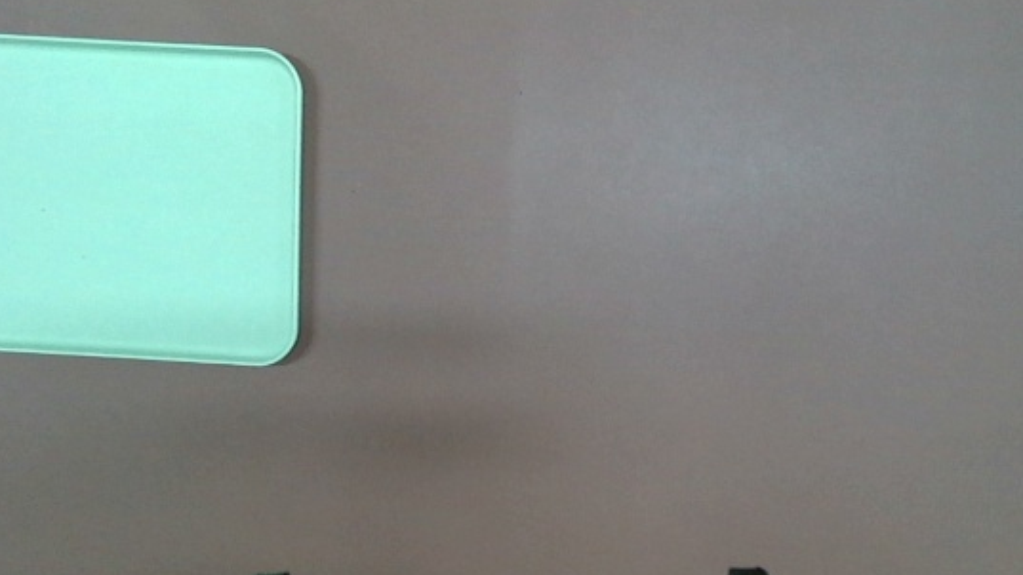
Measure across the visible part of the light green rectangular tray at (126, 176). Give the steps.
Physical span ≈ 26.8 cm
Opposite edges: (113, 357), (130, 42)
Apparent span = √((130 − 113)² + (357 − 42)²) = 315 px
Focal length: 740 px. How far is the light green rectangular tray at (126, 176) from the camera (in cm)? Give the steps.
Depth = focal length × physical span ÷ apparent span = 740 × 26.8 ÷ 315 = 63.0 cm
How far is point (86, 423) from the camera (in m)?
0.647
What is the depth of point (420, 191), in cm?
62.0
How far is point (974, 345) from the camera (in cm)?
62.3
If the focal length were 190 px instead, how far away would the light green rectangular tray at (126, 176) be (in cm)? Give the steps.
Depth = focal length × physical span ÷ apparent span = 190 × 26.8 ÷ 315 = 16.2 cm
